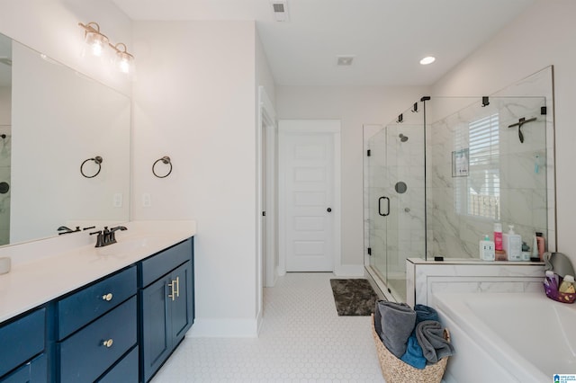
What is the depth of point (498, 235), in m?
1.881
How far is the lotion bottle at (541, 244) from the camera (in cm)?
179.6
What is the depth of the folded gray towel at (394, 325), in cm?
144.9
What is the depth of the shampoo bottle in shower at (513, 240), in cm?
181.2
